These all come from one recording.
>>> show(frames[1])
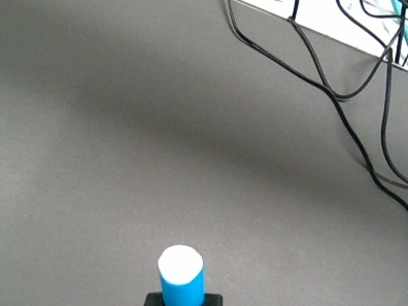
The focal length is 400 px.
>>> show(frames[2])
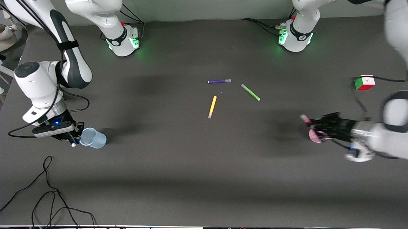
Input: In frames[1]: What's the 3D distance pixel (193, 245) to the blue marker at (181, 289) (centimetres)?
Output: 22.6 centimeters.
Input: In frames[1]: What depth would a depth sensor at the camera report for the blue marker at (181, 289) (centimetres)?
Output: 12.8 centimeters.
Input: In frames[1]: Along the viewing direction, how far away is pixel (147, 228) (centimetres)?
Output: 34.8 centimeters.
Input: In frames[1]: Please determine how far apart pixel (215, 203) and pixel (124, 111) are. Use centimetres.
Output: 12.2 centimeters.
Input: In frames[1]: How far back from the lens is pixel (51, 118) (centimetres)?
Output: 36.5 centimeters.
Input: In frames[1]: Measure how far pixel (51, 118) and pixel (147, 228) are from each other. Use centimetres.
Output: 13.4 centimeters.
